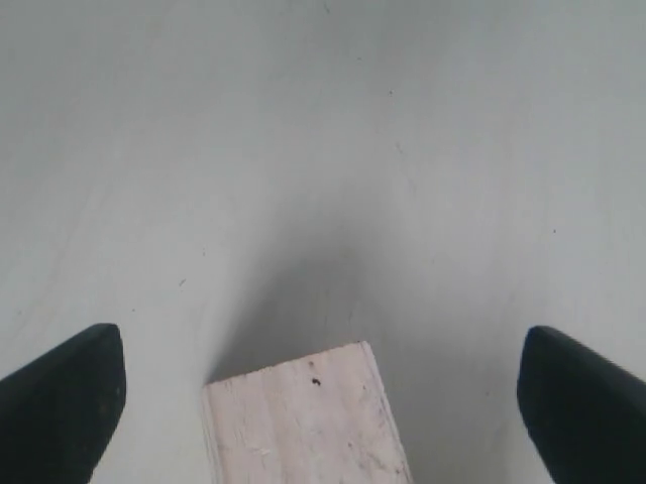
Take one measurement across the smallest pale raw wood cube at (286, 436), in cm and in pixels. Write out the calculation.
Actual span: about 6.3 cm
Edge pixels: (210, 456), (390, 411)
Span in the image = sqrt((390 - 210)^2 + (456 - 411)^2) = 186 px
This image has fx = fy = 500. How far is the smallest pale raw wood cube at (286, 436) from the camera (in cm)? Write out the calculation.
Distance = focal length * actual span / span in the image = 500 * 6.3 / 186 = 16.9 cm
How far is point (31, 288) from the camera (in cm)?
21.9
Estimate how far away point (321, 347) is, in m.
0.24
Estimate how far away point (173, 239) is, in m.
0.24
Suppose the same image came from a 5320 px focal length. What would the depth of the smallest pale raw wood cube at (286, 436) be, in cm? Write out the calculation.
Distance = focal length * actual span / span in the image = 5320 * 6.3 / 186 = 180.2 cm
